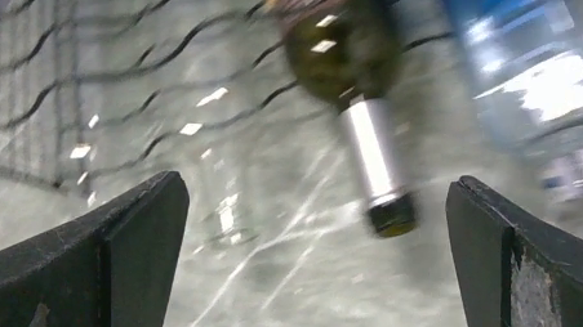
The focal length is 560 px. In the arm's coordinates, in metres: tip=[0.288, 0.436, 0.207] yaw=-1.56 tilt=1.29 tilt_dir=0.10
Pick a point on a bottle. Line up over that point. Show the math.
Bottle: pixel (341, 40)
Where the gripper would land: (434, 282)
Gap right in the image ≈ -0.033 m
Gap up in the image ≈ 0.125 m
Image right, in the arm's axes = (cos(yaw), sin(yaw)) = (cos(-1.56), sin(-1.56)) = (0.011, -1.000)
Image up, in the arm's axes = (-sin(yaw), cos(yaw)) = (1.000, 0.011)
Move = gap right * image right + gap up * image up = -0.033 * (0.011, -1.000) + 0.125 * (1.000, 0.011) = (0.125, 0.034) m
New position = tip + move = (0.288, 0.436) + (0.125, 0.034) = (0.413, 0.470) m
Distance to move = sqrt(0.125^2 + 0.034^2) = 0.130 m
Already lined up (within 0.02 m)? 0.130 >= 0.02, so no
